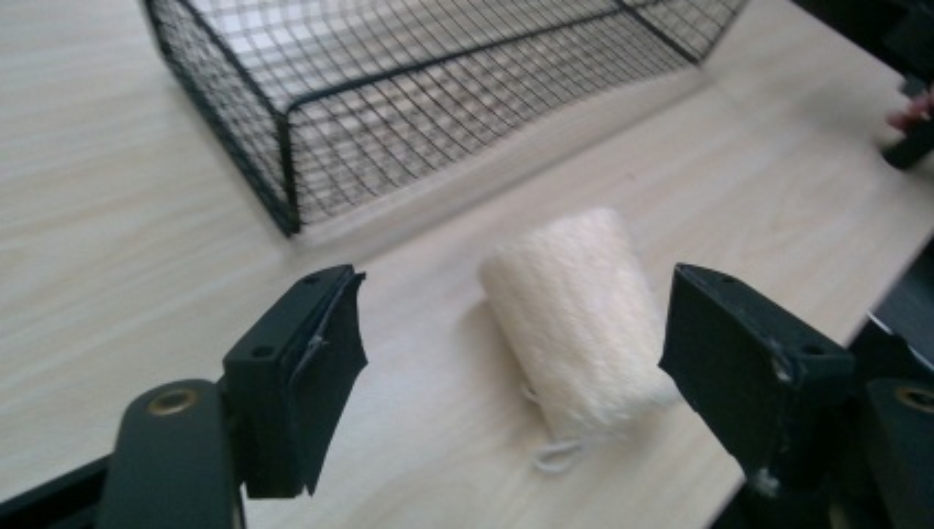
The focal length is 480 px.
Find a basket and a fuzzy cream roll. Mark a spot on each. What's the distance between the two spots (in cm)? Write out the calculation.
Basket: at (355, 104), depth ≈ 28.2 cm
Fuzzy cream roll: at (562, 281), depth ≈ 17.3 cm
Difference across the image ≈ 14.2 cm
Depth difference = 28.2 − 17.3 = 10.9 cm
Total distance = √(difference across the image² + depth difference²) = √(14.2² + 10.9²) = 17.9 cm
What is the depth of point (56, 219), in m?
0.20
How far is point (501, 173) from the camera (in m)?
0.28
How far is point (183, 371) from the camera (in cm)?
18.5
